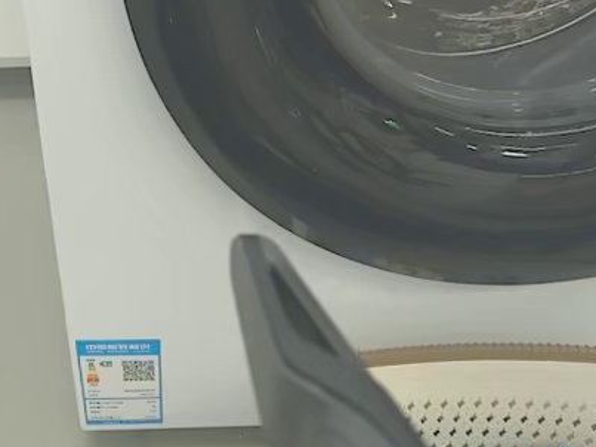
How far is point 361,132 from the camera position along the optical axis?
410mm

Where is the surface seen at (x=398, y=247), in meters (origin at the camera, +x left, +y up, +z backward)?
(-0.054, -0.013, -0.449)

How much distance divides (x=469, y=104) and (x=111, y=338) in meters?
0.269

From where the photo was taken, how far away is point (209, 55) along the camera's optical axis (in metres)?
0.358

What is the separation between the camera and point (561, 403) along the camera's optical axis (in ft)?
1.854

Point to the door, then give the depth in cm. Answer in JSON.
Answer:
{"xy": [207, 98], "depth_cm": 36.8}

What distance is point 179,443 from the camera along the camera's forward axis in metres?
0.584

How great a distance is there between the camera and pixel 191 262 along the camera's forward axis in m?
0.466

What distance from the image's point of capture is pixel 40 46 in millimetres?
354

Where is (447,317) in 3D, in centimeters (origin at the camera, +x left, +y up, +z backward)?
(-9.5, -6.2, -53.7)

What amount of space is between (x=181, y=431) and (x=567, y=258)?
306 mm

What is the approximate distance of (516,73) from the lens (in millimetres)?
467

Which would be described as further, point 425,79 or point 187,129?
point 425,79

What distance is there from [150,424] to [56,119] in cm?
27.8

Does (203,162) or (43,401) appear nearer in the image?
(203,162)

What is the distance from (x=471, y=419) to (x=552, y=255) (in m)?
0.155

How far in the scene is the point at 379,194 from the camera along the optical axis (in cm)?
42.7

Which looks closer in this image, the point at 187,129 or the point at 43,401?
the point at 187,129
